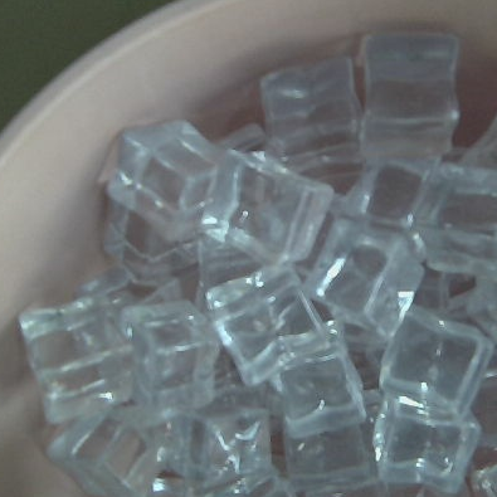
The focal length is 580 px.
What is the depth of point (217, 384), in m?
0.155
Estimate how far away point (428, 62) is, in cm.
13.5
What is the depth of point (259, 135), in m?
0.155
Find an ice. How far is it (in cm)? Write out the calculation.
Pixel: (410, 66)
Endpoints: (409, 33), (409, 156)
Apparent span = 156 - 33 = 123 px
Real span ~ 2.8 cm
Distance = focal length * real span / apparent span = 580 * 2.8 / 123 = 13.2 cm
